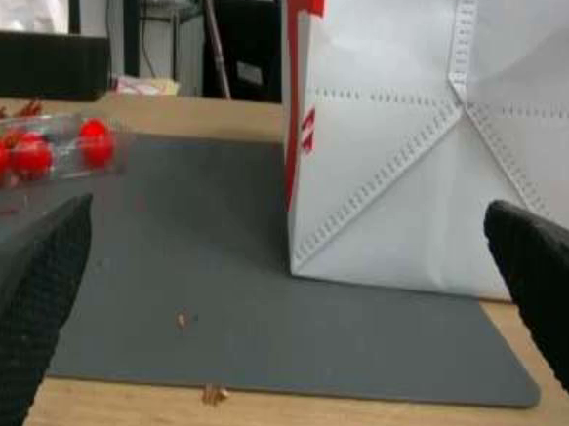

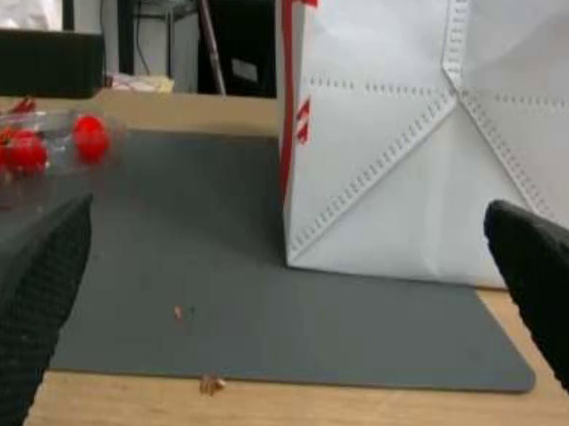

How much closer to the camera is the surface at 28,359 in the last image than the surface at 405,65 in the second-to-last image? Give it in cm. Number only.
19.6

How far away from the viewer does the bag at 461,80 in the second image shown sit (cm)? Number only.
28.8

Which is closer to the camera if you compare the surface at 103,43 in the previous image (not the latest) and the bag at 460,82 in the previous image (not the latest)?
bag at 460,82 in the previous image (not the latest)

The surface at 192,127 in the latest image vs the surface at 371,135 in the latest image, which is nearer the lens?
surface at 371,135 in the latest image

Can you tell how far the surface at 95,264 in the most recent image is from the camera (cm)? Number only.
30.4

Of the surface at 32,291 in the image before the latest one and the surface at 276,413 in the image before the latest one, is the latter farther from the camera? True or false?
true

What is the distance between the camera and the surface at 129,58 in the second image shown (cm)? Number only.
142.5

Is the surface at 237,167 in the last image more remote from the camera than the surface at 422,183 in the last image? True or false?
true

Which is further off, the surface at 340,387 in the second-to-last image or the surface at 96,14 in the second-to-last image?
surface at 96,14 in the second-to-last image

